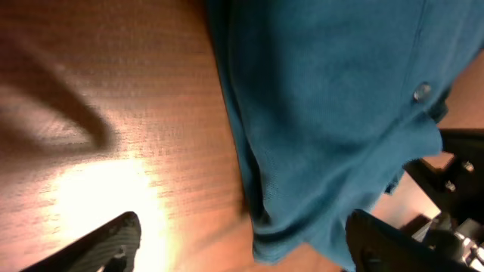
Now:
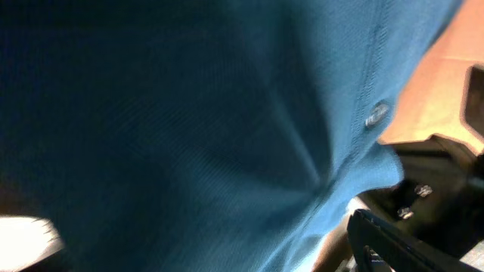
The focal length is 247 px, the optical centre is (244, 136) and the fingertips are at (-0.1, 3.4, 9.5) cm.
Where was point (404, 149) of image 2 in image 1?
[454, 133]
